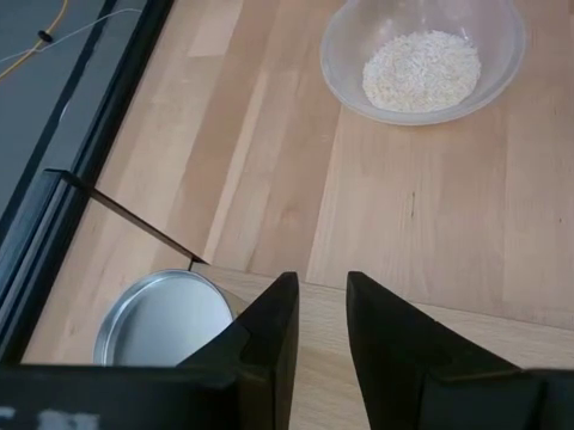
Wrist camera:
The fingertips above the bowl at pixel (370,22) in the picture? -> no
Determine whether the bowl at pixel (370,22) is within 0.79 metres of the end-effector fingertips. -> yes
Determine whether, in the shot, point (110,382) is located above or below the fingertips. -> below
